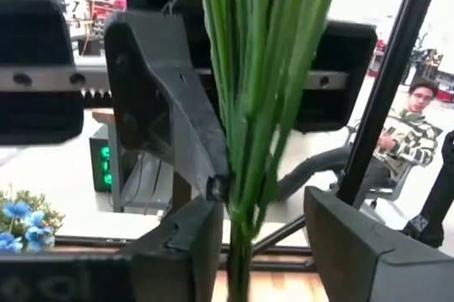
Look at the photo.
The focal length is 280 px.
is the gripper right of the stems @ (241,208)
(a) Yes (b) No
a
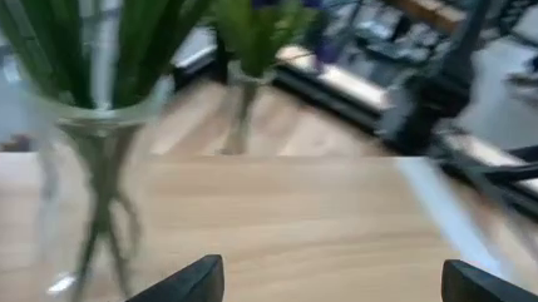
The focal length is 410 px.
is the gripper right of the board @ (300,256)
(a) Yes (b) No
a
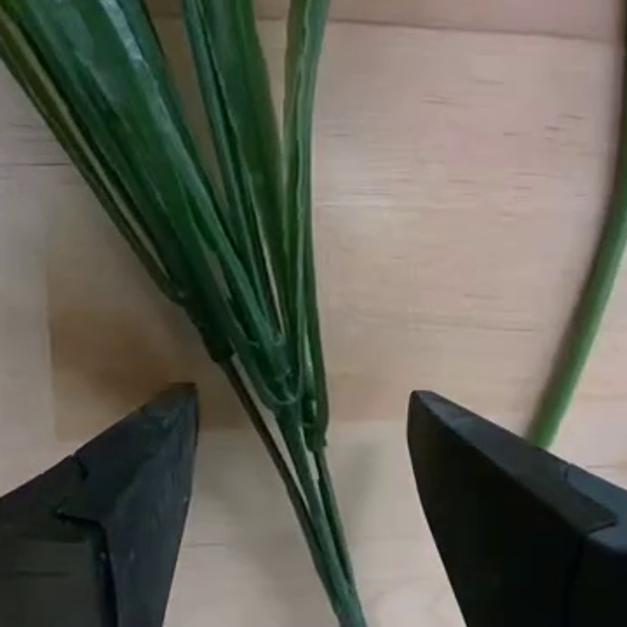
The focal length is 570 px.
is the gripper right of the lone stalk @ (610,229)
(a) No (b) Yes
a
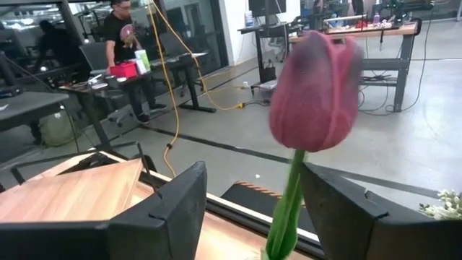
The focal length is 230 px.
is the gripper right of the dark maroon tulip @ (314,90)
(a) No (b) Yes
a
